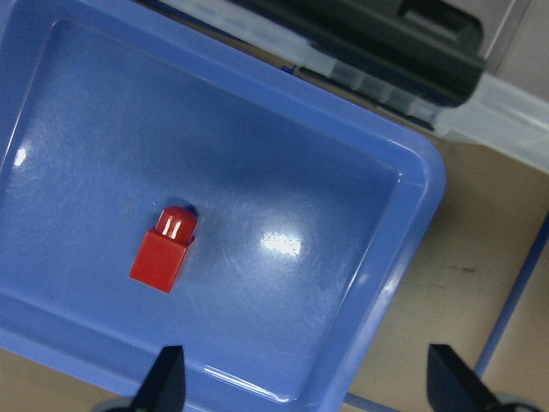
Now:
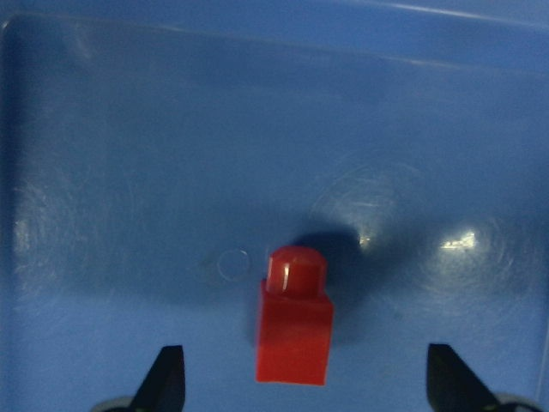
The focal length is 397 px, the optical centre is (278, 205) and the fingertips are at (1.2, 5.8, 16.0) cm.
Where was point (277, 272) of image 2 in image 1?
[164, 219]
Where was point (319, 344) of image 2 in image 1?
[172, 267]
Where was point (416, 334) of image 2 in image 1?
[247, 291]
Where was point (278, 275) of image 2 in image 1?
[163, 221]
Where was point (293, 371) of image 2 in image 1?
[152, 278]
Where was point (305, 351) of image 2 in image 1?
[163, 269]
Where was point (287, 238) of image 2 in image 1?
[180, 204]
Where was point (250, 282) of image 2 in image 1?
[150, 222]
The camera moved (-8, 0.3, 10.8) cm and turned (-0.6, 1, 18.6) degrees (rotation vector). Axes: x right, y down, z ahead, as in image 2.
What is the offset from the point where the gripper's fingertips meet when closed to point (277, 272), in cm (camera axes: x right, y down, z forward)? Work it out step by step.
Match in image 1: (164, 219)
Lens distortion: small
Corrected for the turn = (164, 219) rotated by (0.6, -1, -18.6) degrees = (166, 252)
Shift in x = 166 - 277 = -111 px
Pixels from centre = 166 - 278 = -112 px
Depth = (focal length * move right - pixels from centre * move ahead) / shift = (397 * (-8) - (-112) * 10.8) / (-111) = (-3176 - (-1209.6)) / (-111) = -1966.4 / (-111) = 17.7 cm
Right of the camera = (x - centre x) * depth / focal length = (277 - 278) * 17.7 / 397 = 0.0 cm
Down from the camera = (y - centre y) * depth / focal length = (272 - 205) * 17.7 / 397 = 3.0 cm
From the fingertips = (right, down, depth) - fingertips = (0.0, 3.0, 17.7) - (1.2, 5.8, 16.0) = (-1.2, -2.8, 1.7) cm
Is that point where the fingertips would close? no
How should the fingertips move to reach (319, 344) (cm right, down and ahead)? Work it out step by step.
Match in image 1: (172, 267)
Lens distortion: small
Corrected for the turn = (172, 267) rotated by (0.6, -1, -18.6) degrees = (190, 295)
Shift in x = 190 - 319 = -129 px
Pixels from centre = 190 - 278 = -88 px
Depth = (focal length * move right - pixels from centre * move ahead) / shift = (397 * (-8) - (-88) * 10.8) / (-129) = (-3176 - (-950.4)) / (-129) = -2225.6 / (-129) = 17.3 cm
Right of the camera = (x - centre x) * depth / focal length = (319 - 278) * 17.3 / 397 = 1.8 cm
Down from the camera = (y - centre y) * depth / focal length = (344 - 205) * 17.3 / 397 = 6.1 cm
From the fingertips = (right, down, depth) - fingertips = (1.8, 6.1, 17.3) - (1.2, 5.8, 16.0) = (0.6, 0.3, 1.3) cm
Is that point where the fingertips would close? maybe
